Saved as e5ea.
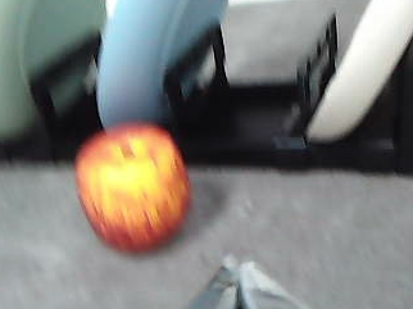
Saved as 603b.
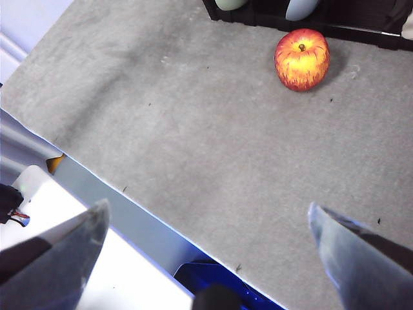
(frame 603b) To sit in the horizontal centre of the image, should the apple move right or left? left
